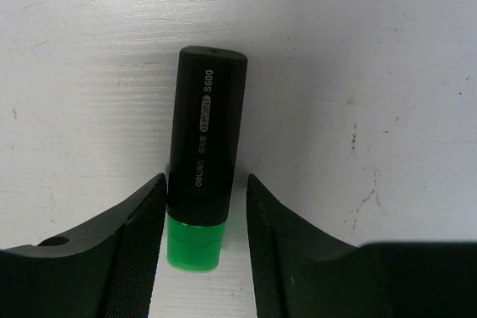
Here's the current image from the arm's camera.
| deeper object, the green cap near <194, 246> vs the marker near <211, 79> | The green cap. |
